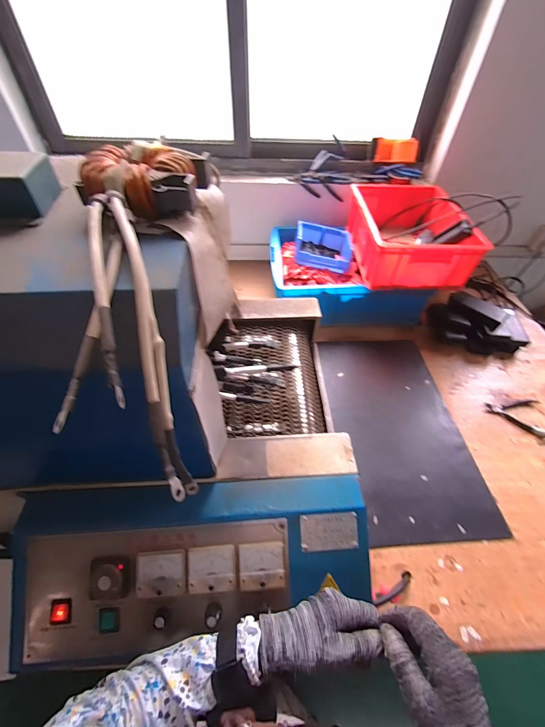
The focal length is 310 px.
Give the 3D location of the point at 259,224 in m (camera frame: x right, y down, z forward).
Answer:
(-0.048, -0.510, 1.127)

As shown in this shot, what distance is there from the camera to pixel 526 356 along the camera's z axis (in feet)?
3.06

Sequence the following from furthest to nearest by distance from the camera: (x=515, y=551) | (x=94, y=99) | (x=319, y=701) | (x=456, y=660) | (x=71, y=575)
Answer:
(x=94, y=99) → (x=319, y=701) → (x=515, y=551) → (x=71, y=575) → (x=456, y=660)

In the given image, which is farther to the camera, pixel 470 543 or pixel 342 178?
pixel 342 178

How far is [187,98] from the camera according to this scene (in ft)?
3.61

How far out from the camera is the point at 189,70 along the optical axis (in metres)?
1.05

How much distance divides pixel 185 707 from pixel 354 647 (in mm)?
168

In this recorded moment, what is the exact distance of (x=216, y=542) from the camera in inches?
16.75

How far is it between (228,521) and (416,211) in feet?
3.67

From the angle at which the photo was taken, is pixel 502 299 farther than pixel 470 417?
Yes

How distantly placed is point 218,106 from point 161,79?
0.20m

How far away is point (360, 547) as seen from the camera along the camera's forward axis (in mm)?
437

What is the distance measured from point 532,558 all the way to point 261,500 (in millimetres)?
571

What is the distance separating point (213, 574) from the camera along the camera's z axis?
0.41 metres

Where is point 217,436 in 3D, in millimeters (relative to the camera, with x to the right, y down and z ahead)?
(-84, 113, 471)

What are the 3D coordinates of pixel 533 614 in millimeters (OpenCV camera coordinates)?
(468, 448, 538)

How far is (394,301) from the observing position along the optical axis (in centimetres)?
95.1

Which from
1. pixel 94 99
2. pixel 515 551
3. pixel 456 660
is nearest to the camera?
pixel 456 660

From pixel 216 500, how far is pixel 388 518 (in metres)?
0.40

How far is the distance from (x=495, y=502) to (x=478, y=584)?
174 mm

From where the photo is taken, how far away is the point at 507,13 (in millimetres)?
753

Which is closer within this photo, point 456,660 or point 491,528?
point 456,660

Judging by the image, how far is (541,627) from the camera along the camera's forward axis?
528mm
